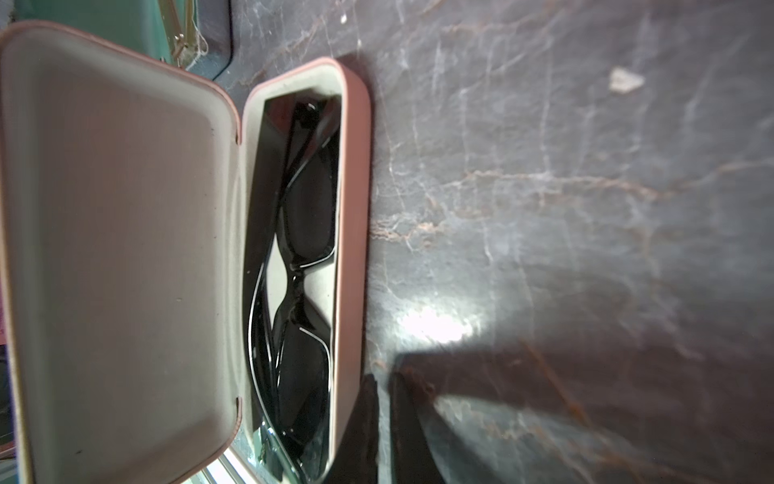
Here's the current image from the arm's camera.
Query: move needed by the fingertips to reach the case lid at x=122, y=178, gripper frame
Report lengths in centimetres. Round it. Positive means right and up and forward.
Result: [-10, 6, 3]
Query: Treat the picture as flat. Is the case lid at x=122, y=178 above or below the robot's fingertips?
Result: above
